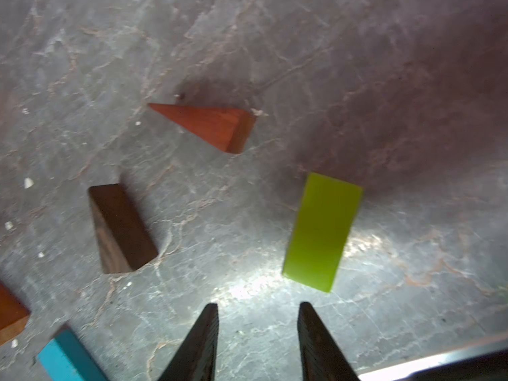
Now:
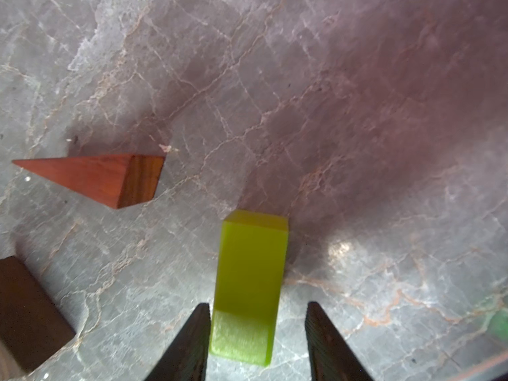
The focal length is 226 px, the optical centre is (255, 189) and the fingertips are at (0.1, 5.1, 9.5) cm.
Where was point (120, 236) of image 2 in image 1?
[207, 180]
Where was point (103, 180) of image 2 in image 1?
[218, 128]
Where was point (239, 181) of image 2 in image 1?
[316, 147]
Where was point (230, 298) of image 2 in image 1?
[304, 240]
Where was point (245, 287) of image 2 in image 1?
[318, 233]
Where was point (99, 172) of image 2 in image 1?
[216, 121]
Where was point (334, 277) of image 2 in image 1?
[385, 240]
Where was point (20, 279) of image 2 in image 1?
[124, 202]
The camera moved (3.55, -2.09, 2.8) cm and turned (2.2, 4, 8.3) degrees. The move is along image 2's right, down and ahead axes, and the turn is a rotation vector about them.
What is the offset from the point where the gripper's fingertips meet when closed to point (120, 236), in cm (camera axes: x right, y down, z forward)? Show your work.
Same point in image 1: (207, 180)
Lens distortion: small
Without the rotation = (207, 180) rotated by (-2.2, -4, -8.3) degrees = (190, 197)
Parallax in x = 190 − 120 = 70 px
Pixels from centre = 190 − 255 = -65 px
Depth = (focal length × move right − pixels from centre × move ahead) ÷ parallax = (226 × 3.55 − (-65) × 2.8) ÷ 70 = (802.3 − (-182)) ÷ 70 = 984.3 ÷ 70 = 14.1 cm
Right of the camera ≈ -8.4 cm
Down from the camera ≈ 2.7 cm
From the fingertips = (right, down, depth) − fingertips = (-8.4, 2.7, 14.1) − (0.1, 5.1, 9.5) = (-8.5, -2.4, 4.6) cm
Would closing now pinch that exact spot? no
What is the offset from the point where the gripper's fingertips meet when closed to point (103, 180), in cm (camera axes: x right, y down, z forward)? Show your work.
Same point in image 1: (218, 128)
Lens distortion: small
Without the rotation = (218, 128) rotated by (-2.2, -4, -8.3) degrees = (194, 143)
Parallax in x = 194 − 103 = 91 px
Pixels from centre = 194 − 255 = -61 px
Depth = (focal length × move right − pixels from centre × move ahead) ÷ parallax = (226 × 3.55 − (-61) × 2.8) ÷ 91 = (802.3 − (-170.8)) ÷ 91 = 973.1 ÷ 91 = 10.7 cm
Right of the camera = (x − centre x) × depth ÷ focal length = (103 − 255) × 10.7 ÷ 226 = -7.2 cm
Down from the camera = (y − centre y) × depth ÷ focal length = (180 − 189) × 10.7 ÷ 226 = -0.4 cm
From the fingertips = (right, down, depth) − fingertips = (-7.2, -0.4, 10.7) − (0.1, 5.1, 9.5) = (-7.3, -5.5, 1.2) cm
Would closing now pinch that exact spot? no
